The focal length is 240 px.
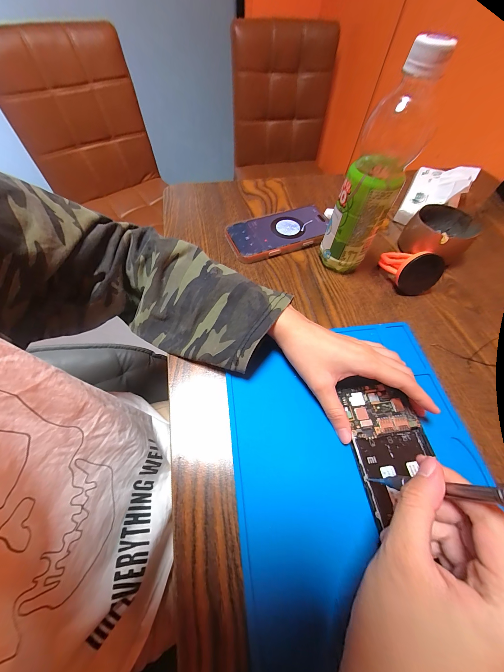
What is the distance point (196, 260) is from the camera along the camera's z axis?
0.876ft

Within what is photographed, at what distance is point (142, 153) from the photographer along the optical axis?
2.959 feet

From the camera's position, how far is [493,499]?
12.1cm

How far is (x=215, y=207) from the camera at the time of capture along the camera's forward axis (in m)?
0.41

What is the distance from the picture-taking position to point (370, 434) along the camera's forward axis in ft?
0.73

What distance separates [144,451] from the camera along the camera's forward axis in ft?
1.10

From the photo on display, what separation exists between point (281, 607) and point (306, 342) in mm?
198

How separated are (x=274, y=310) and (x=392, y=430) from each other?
0.531 feet

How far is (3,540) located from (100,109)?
112.6cm

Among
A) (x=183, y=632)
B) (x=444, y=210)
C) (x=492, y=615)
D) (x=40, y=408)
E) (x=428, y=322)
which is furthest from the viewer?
(x=444, y=210)

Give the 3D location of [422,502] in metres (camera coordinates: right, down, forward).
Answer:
(0.098, 0.095, 0.136)

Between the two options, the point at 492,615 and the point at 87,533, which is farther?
the point at 87,533

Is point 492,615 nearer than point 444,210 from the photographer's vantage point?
Yes

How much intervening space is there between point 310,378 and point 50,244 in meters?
0.27

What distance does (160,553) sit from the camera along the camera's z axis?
34.8 cm

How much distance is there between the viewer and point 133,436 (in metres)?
0.32

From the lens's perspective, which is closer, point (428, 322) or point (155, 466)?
point (428, 322)

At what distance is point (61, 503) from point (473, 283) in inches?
23.30

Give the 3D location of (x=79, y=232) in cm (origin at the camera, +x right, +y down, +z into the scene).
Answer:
(-17.1, -10.2, 23.4)

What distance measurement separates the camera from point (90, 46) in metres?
0.69

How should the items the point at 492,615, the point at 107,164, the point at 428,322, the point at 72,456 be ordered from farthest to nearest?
the point at 107,164
the point at 428,322
the point at 72,456
the point at 492,615

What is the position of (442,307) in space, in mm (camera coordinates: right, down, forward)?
(257, -39, 318)
